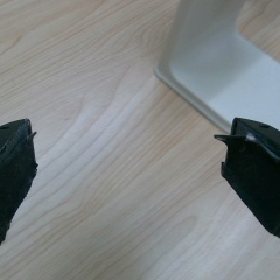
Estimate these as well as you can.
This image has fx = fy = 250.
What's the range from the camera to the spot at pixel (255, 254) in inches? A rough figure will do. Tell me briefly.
About 7 inches from the camera.

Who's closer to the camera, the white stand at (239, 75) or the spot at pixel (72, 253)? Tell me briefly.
Closer: the spot at pixel (72, 253)

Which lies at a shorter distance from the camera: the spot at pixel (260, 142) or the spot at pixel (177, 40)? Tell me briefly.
Should be the spot at pixel (260, 142).

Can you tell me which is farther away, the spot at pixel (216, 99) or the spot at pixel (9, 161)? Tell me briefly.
I think the spot at pixel (216, 99).

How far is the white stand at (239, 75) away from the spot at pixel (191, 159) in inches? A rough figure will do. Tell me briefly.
4 inches or so.

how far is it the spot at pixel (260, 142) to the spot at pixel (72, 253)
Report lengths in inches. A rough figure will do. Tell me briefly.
5 inches or so.

